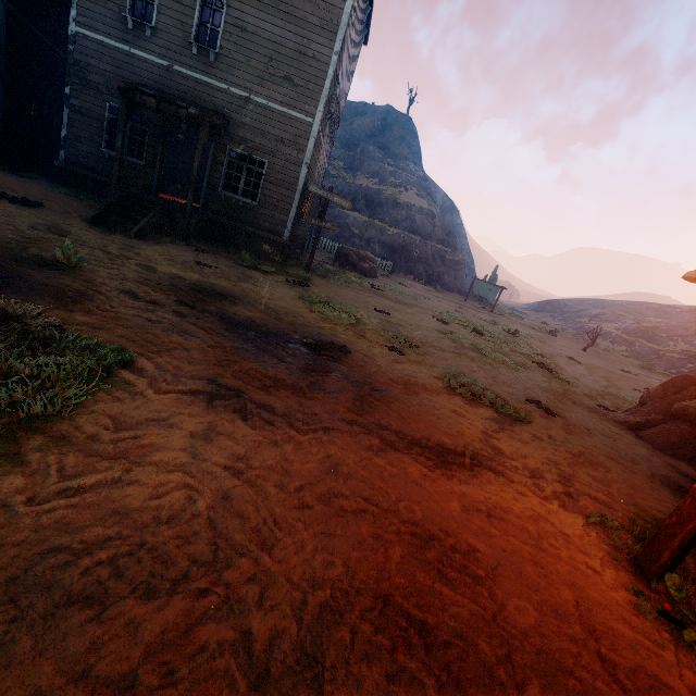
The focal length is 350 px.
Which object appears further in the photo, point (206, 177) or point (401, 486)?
point (206, 177)

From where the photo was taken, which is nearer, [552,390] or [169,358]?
[169,358]

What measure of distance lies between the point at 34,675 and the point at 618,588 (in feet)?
12.7

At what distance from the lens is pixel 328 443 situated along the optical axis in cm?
349

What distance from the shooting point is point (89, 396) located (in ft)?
9.61

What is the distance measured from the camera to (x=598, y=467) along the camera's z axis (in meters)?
5.25

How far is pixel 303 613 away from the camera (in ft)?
6.21

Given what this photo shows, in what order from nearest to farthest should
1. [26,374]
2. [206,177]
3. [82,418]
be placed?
[82,418] → [26,374] → [206,177]

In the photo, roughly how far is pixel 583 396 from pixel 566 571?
8.47 m

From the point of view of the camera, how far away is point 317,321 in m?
7.75

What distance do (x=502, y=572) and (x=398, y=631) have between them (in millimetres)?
1122

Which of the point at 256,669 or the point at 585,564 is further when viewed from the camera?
the point at 585,564

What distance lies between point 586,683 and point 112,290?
653cm

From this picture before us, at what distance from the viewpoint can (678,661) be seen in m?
2.39

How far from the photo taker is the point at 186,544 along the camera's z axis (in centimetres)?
203

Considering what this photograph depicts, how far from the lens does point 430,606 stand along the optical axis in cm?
218

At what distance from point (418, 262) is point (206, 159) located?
18.3 m

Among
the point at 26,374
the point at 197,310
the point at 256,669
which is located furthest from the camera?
the point at 197,310

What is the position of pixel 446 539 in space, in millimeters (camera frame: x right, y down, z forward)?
(783, 1528, 2770)

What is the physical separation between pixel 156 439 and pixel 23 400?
39.8 inches

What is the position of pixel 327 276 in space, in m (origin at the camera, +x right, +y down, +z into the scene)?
(-0.83, -2.94, 14.34)

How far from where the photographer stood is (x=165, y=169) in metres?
18.4

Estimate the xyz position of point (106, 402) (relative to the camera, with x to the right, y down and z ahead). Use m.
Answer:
(-2.05, 0.46, 2.94)
